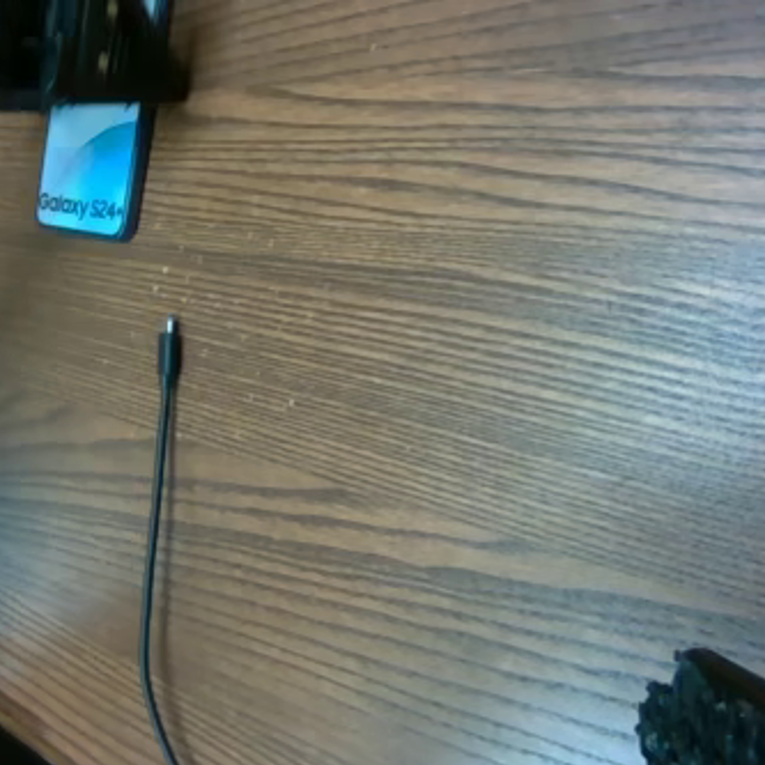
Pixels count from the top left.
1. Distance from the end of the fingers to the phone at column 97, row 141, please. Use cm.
34.9
